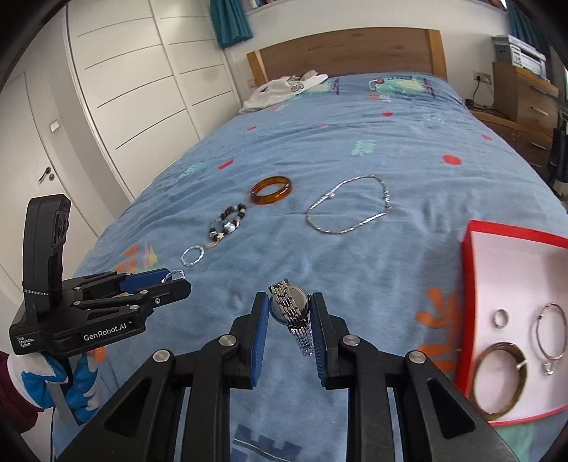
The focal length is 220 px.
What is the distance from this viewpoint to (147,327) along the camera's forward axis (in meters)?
0.248

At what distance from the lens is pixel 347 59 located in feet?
3.804

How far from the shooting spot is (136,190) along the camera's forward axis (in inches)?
40.73

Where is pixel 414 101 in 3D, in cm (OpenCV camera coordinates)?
(58.3, -65.3, 73.5)

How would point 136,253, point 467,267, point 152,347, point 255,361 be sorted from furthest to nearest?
1. point 136,253
2. point 152,347
3. point 467,267
4. point 255,361

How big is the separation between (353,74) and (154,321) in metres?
1.809

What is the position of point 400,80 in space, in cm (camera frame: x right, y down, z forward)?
(64.3, -93.1, 87.6)

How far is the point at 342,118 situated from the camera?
0.636 meters

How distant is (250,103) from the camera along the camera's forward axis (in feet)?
4.180

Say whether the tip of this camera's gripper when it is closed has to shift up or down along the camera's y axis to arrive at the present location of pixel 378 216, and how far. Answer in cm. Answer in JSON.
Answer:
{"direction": "up", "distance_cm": 7.1}

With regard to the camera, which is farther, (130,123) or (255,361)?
(130,123)

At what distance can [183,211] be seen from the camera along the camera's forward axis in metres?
0.416

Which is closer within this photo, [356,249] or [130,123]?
[356,249]

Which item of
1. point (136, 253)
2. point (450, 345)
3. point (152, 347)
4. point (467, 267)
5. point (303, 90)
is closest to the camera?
point (450, 345)

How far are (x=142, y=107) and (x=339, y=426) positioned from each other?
1575 mm

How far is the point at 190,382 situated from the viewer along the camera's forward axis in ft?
0.199

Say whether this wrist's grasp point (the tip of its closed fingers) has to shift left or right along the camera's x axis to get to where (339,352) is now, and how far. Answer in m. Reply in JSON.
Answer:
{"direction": "right", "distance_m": 0.018}

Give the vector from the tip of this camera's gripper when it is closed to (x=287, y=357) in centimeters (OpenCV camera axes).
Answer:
(-0.3, 6.8, 5.0)

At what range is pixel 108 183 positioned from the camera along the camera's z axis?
3.188 ft

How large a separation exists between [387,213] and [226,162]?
459 mm

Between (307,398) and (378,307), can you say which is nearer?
(307,398)

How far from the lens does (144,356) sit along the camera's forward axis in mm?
212

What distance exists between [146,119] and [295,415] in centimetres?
152.2

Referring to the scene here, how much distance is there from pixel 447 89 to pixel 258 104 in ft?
3.950

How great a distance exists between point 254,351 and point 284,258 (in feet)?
0.632

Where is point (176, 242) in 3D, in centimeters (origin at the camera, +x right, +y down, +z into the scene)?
(-20.3, 0.0, 36.0)

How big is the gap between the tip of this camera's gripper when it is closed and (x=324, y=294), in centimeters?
9.3
